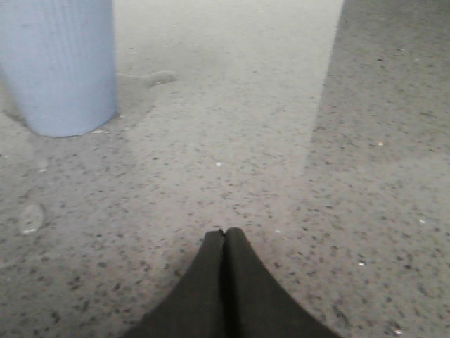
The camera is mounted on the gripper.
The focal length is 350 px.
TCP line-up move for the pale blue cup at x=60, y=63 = Left 9 cm; up 5 cm
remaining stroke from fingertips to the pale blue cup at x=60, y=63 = 9 cm
